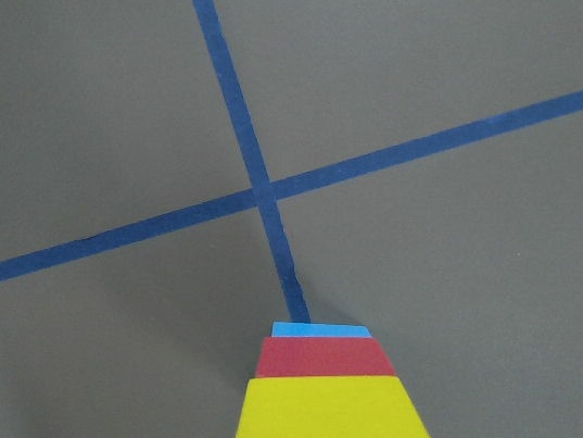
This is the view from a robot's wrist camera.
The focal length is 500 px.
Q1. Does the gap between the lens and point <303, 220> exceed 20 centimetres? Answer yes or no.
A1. yes

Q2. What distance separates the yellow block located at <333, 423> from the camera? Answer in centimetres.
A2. 14.5 centimetres from the camera.

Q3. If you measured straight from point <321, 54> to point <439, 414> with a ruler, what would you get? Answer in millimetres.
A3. My estimate is 202 millimetres.

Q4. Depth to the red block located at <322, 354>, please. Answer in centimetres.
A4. The red block located at <322, 354> sits about 19.8 centimetres away.

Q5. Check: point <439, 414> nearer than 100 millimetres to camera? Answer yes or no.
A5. no

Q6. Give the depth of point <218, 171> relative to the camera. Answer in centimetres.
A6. Roughly 26.6 centimetres.

